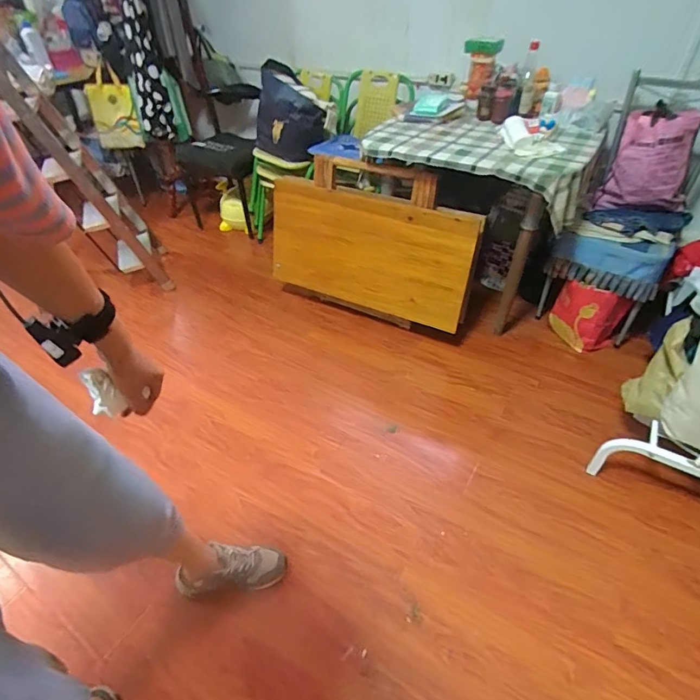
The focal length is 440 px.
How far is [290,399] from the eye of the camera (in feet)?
5.03

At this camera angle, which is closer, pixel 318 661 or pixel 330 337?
pixel 318 661

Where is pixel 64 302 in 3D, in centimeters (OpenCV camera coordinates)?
(-33.7, -5.6, 51.3)

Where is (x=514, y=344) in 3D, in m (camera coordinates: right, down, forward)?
(0.618, -0.019, 1.639)

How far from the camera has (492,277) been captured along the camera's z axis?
6.154 ft

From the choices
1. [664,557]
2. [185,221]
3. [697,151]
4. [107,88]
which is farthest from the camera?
[185,221]

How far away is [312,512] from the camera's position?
48.50 inches

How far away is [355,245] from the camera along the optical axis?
1617mm

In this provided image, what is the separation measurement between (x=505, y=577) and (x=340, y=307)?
3.758ft

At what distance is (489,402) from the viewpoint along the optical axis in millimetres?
1473

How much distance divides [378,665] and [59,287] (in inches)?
38.88

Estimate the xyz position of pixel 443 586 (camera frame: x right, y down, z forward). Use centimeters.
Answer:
(23.1, 58.4, 107.6)

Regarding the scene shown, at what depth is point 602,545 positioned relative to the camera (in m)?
1.13

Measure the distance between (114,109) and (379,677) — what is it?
256.9cm

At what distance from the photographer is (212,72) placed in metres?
2.09

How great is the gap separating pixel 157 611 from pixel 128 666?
0.11m

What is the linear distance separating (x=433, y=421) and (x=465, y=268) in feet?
1.70

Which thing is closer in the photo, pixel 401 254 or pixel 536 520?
pixel 536 520

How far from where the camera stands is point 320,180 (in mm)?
1606

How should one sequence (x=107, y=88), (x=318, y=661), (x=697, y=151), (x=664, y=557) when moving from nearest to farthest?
(x=318, y=661) → (x=664, y=557) → (x=697, y=151) → (x=107, y=88)

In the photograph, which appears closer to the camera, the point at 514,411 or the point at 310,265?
the point at 514,411

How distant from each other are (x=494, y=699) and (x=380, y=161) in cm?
149.6

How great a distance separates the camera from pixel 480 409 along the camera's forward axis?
1455 millimetres
